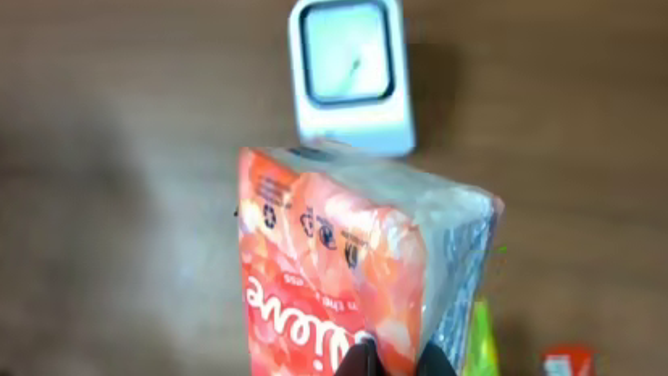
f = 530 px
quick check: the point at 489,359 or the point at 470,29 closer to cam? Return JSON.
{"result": "point at 489,359"}
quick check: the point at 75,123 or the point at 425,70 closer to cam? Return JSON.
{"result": "point at 425,70"}
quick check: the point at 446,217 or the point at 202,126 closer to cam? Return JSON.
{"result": "point at 446,217"}
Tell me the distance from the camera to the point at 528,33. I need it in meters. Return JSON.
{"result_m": 0.454}
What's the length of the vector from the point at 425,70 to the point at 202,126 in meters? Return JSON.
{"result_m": 0.215}
